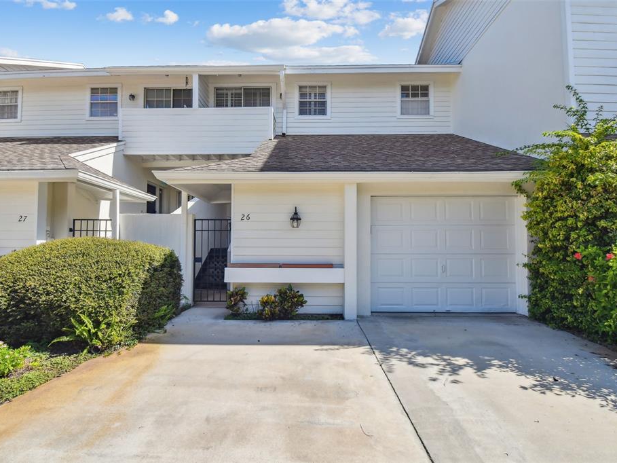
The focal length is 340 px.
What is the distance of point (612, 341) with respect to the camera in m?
4.58

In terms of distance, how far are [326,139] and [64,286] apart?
273 inches

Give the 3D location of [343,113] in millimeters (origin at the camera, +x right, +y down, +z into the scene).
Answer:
(1035, -3483, 9998)

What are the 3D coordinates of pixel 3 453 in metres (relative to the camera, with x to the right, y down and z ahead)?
(-2.10, 1.52, 2.26)

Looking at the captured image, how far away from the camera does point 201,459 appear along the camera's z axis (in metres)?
2.23

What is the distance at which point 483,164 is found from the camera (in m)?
6.39

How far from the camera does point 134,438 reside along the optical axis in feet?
8.01

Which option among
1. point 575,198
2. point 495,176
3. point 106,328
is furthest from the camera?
point 495,176

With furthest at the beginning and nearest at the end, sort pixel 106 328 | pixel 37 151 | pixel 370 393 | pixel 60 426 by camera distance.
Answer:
pixel 37 151 > pixel 106 328 > pixel 370 393 > pixel 60 426

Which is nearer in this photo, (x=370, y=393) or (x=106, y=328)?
(x=370, y=393)

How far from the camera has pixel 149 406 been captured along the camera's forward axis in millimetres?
2909

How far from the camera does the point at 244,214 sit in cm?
635

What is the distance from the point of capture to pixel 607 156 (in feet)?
16.0

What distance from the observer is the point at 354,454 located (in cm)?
231

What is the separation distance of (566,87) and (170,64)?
938cm

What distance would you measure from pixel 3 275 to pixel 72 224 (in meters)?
3.92

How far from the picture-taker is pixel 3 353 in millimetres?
3481

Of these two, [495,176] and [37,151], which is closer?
[495,176]

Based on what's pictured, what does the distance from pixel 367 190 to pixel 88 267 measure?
4.72 metres

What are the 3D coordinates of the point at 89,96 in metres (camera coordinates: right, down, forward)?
(-6.68, -4.10, 10.09)

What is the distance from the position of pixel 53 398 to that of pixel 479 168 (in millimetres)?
6753

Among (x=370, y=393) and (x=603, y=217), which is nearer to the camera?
(x=370, y=393)

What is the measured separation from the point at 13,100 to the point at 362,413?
13354 mm
